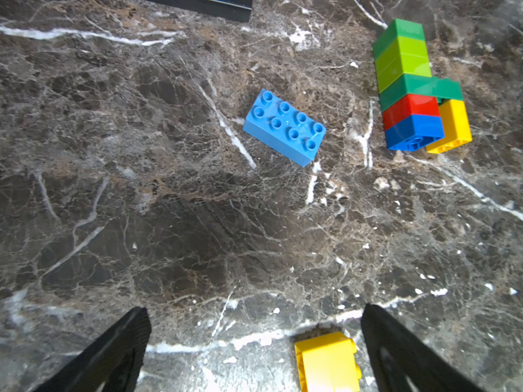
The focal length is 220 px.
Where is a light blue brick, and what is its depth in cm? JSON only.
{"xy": [282, 127], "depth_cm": 18.1}
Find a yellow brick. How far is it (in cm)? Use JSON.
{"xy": [452, 110], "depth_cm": 20.5}
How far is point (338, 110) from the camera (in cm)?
21.8
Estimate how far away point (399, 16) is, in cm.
26.4
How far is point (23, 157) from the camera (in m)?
0.157
